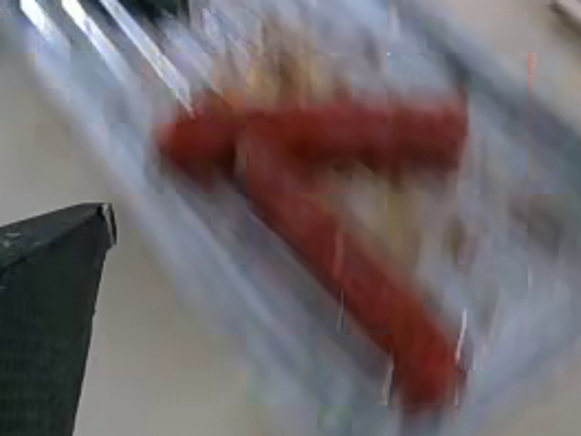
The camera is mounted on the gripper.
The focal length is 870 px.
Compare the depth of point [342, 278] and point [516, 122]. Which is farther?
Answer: point [516, 122]
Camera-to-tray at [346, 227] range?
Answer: 260 mm
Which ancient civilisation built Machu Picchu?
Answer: The Inca civilisation
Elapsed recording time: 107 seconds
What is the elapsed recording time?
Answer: The elapsed recording time is 107 seconds.
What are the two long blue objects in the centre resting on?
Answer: The long objects are red, not blue.
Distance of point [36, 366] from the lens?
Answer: 82 mm
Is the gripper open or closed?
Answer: This cannot be determined, because only one finger is clearly visible.
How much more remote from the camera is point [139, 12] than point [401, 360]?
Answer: 96 mm
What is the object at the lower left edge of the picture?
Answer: It appears to be a dark, tapering finger of the gripper.
